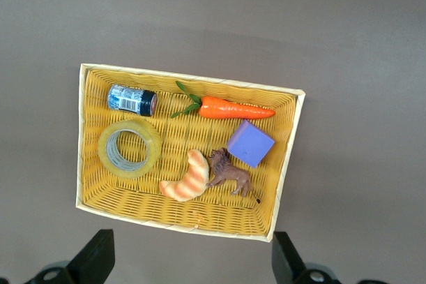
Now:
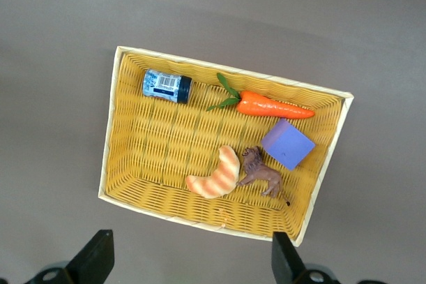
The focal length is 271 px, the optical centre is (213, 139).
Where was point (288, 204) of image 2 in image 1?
[259, 201]
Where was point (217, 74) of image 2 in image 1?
[176, 82]
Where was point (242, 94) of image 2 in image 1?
[203, 99]
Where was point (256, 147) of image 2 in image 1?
[221, 149]
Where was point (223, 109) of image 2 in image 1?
[188, 115]
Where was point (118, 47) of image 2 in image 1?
[82, 65]
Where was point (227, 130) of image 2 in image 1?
[194, 134]
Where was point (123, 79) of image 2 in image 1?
[90, 94]
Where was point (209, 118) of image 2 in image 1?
[176, 125]
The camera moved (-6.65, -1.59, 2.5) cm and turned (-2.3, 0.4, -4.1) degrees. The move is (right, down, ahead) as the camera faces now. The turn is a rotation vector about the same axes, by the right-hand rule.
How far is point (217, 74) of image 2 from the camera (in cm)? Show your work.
Same point in image 1: (176, 82)
Lens distortion: small
Without the rotation = (176, 82) rotated by (2.3, -0.4, 4.1) degrees = (178, 68)
Shift in x = 178 - 217 = -39 px
Pixels from centre = 178 - 213 = -35 px
Depth = (focal length * move right - pixels from centre * move ahead) / shift = (271 * (-6.65) - (-35) * 2.5) / (-39) = (-1802.15 - (-87.5)) / (-39) = -1714.65 / (-39) = 44.0 cm
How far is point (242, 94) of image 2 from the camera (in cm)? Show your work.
Same point in image 1: (203, 99)
Lens distortion: small
Without the rotation = (203, 99) rotated by (2.3, -0.4, 4.1) degrees = (204, 87)
Shift in x = 204 - 242 = -38 px
Pixels from centre = 204 - 213 = -9 px
Depth = (focal length * move right - pixels from centre * move ahead) / shift = (271 * (-6.65) - (-9) * 2.5) / (-38) = (-1802.15 - (-22.5)) / (-38) = -1779.65 / (-38) = 46.8 cm
